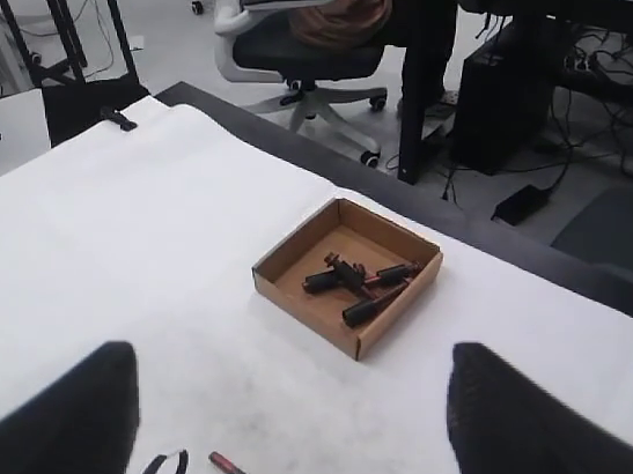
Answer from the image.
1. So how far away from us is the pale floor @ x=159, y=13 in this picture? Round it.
About 2.87 m.
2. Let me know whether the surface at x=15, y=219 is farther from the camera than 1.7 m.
no
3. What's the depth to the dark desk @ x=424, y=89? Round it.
Its depth is about 1.64 m.
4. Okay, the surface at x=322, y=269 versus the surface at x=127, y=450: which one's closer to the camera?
That's the surface at x=127, y=450.
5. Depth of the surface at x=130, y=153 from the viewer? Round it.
Roughly 0.85 m.
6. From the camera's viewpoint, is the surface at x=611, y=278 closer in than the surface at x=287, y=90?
yes
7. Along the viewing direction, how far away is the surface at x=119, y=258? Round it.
I'd say 0.70 m.
